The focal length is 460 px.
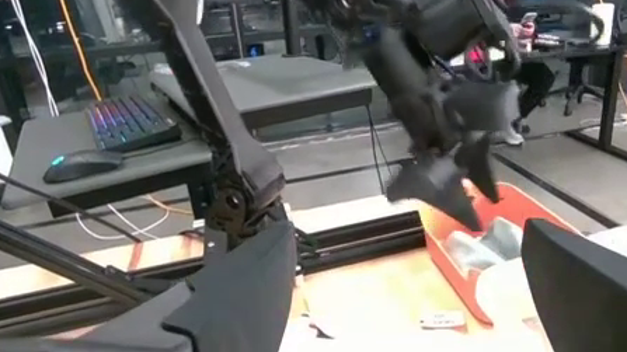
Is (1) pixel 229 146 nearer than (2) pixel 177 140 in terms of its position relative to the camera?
Yes

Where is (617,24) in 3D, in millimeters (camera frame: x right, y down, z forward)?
(1746, -871, 2369)

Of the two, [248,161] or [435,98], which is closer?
[435,98]

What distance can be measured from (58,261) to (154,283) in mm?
108

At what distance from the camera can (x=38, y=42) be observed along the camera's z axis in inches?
132.89

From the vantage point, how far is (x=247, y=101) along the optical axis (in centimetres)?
97.9

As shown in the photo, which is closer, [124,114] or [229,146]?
[229,146]

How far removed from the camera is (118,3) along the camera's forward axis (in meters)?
0.522

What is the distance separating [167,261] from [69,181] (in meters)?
0.297

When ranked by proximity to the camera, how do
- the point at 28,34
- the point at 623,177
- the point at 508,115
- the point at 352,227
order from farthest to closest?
1. the point at 28,34
2. the point at 623,177
3. the point at 352,227
4. the point at 508,115

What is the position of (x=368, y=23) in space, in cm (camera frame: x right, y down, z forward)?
(4.9, -13.6, 39.8)

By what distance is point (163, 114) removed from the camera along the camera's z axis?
108.8 cm

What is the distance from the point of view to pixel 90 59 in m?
3.452

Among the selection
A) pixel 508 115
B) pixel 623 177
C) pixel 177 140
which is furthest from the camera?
pixel 623 177

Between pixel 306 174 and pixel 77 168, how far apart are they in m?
2.131

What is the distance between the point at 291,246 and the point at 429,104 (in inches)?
13.26

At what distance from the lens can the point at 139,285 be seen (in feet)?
1.934

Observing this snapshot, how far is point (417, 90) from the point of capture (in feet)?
1.334

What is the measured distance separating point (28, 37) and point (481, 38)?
366.2 centimetres

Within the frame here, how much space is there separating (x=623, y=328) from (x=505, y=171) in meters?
2.912

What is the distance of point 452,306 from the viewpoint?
52.3 centimetres

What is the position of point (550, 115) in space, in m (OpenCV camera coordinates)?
(1.969, -0.500, 3.545)

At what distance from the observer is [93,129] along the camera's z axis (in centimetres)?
107.1
